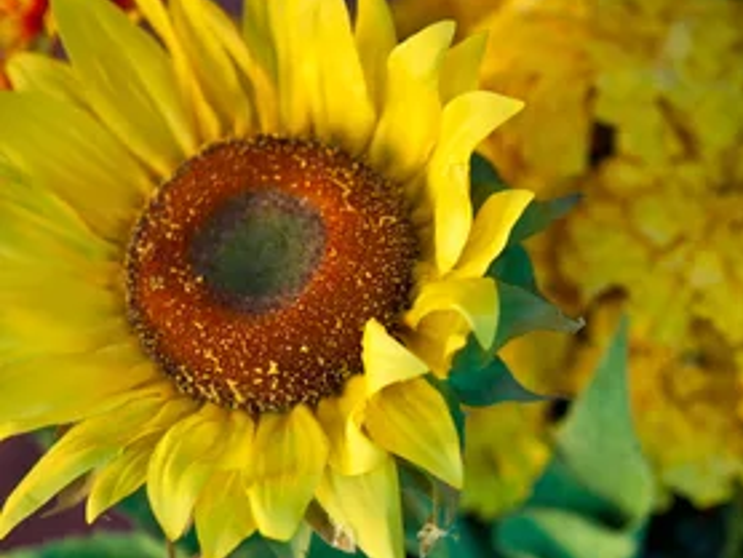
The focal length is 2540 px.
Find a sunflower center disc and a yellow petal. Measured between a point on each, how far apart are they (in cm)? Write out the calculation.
Sunflower center disc: pixel (268, 270), depth ~ 51.2 cm
Yellow petal: pixel (124, 76), depth ~ 52.6 cm
Gap across the image ~ 5.2 cm
Depth gap = 52.6 - 51.2 = 1.4 cm
Straight-line distance = sqrt(gap across the image**2 + depth gap**2) = sqrt(5.2**2 + 1.4**2) = 5.4 cm
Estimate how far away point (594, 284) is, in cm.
55.3
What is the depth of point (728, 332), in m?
0.560
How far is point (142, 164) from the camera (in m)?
0.533
